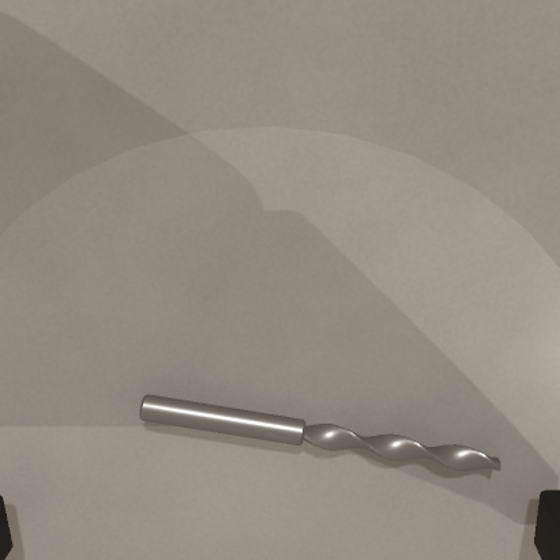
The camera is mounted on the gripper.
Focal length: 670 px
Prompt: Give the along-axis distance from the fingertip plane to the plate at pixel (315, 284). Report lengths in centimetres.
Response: 0.6 centimetres

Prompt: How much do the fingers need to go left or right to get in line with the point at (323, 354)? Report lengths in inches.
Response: Right: 0.4 inches

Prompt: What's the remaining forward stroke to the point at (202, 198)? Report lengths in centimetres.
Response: 0.7 centimetres

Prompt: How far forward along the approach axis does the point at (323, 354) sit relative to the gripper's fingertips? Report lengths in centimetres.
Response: 0.6 centimetres

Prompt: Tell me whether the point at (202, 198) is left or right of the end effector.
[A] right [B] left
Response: [B] left

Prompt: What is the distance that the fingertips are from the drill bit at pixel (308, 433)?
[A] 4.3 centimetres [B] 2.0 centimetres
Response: [B] 2.0 centimetres

